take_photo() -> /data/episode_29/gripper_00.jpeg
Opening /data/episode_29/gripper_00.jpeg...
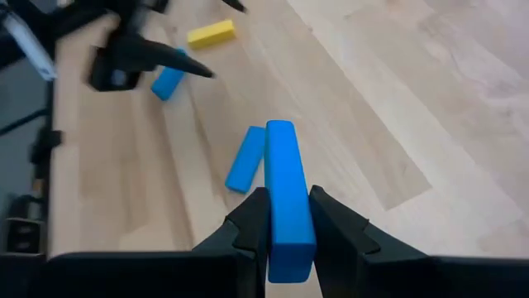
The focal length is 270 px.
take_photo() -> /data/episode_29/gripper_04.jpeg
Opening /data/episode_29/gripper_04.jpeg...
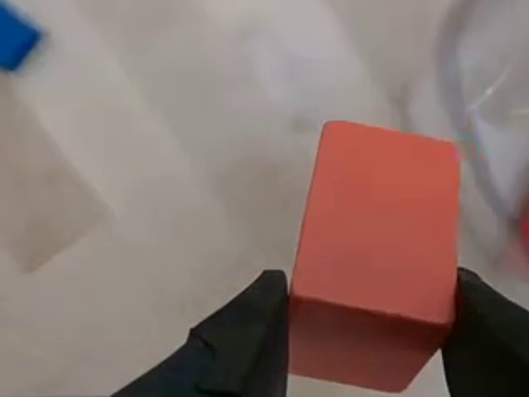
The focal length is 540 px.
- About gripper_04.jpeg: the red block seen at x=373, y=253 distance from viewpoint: 9 centimetres
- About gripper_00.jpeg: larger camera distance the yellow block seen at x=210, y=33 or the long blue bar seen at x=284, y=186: the yellow block
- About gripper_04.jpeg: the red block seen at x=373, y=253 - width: 3 centimetres
